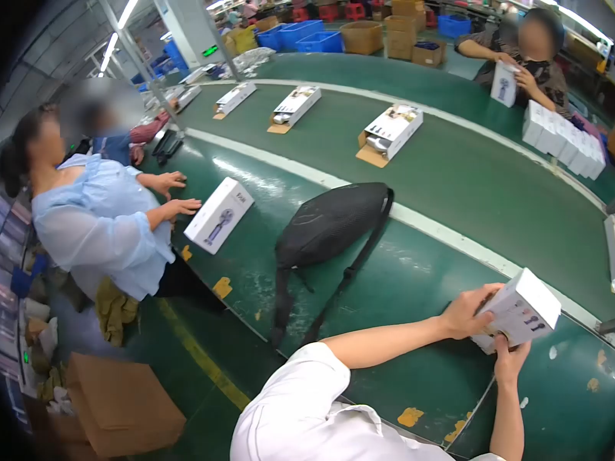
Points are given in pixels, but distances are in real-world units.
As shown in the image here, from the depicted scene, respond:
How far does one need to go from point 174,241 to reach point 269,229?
1.257ft

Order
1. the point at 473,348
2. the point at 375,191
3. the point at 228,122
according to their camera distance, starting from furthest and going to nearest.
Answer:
the point at 228,122
the point at 375,191
the point at 473,348

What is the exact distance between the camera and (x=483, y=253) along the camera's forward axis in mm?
434

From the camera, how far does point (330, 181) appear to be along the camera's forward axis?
0.64 m

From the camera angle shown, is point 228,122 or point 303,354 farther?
point 228,122

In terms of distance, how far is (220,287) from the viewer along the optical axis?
0.58 m

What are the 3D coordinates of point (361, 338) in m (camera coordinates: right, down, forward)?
(0.088, 0.184, 0.366)

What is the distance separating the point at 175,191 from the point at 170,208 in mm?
218

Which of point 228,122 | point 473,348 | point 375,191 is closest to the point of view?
point 473,348

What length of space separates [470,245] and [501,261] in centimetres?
9.7

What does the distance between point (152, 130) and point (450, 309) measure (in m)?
1.57

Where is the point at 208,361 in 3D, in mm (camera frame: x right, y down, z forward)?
(-590, 741, 1133)

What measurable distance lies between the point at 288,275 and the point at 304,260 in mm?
50

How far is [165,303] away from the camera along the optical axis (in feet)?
3.80

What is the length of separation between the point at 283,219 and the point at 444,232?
0.41 metres

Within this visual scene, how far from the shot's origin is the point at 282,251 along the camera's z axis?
20.07 inches

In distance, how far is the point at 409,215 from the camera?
504 millimetres

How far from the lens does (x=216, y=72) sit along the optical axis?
146.6 cm

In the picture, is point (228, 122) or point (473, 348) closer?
point (473, 348)

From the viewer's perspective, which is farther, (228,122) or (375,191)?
(228,122)

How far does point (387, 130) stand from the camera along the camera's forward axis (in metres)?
0.61

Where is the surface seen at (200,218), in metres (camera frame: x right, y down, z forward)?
(-0.283, -0.031, 0.581)

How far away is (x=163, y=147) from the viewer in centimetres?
105.9
